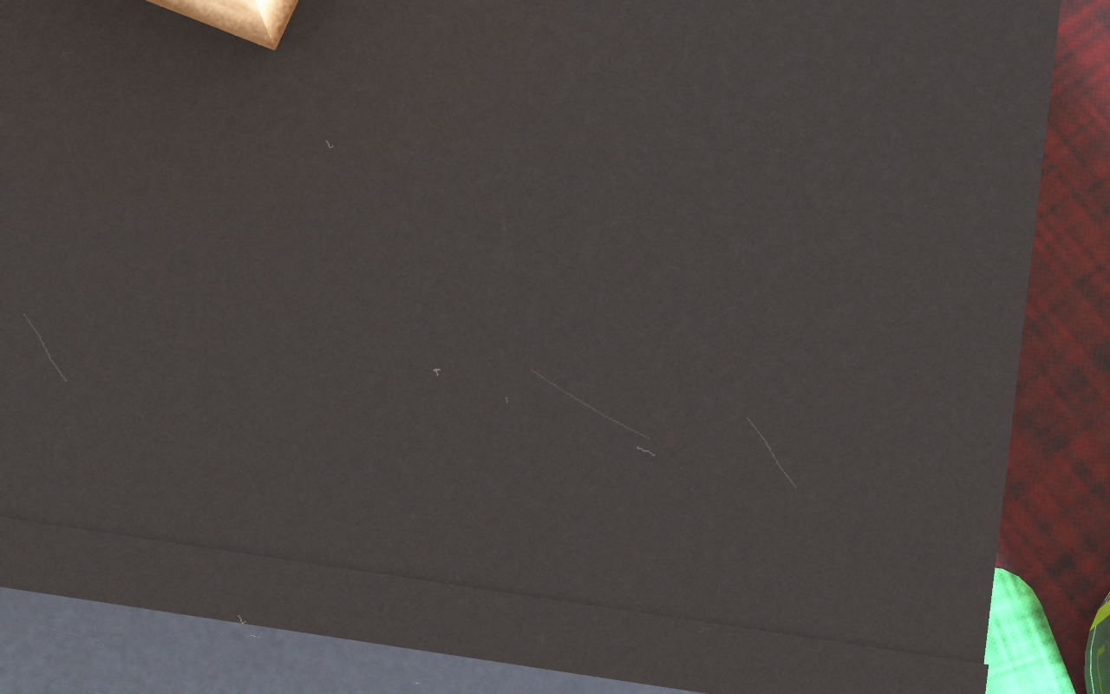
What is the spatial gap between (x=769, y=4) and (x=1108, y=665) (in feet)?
1.605

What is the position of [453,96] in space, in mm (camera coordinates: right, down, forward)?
(-12, -30, 316)

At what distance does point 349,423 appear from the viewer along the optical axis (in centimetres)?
30.7

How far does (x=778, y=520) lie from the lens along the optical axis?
0.302 m

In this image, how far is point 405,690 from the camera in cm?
34.7

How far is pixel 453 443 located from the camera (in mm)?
306

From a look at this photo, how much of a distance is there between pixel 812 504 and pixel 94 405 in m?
0.084

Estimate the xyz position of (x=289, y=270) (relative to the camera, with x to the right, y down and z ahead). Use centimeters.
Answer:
(-3.1, -0.9, 31.1)

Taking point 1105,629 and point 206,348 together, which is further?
point 1105,629

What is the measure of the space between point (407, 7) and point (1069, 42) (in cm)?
58.0

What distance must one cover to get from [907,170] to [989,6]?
0.023 metres

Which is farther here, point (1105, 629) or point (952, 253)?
point (1105, 629)

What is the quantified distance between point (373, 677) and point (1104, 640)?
0.479 meters

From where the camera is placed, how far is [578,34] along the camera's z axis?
317 mm

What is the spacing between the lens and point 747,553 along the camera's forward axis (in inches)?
11.88

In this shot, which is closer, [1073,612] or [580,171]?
[580,171]

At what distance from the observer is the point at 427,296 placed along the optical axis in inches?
12.21

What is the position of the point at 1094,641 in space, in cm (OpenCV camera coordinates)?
(16.2, 8.9, 79.6)

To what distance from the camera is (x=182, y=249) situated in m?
0.313

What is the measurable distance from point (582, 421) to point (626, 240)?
0.073 ft

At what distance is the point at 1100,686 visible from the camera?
785 millimetres
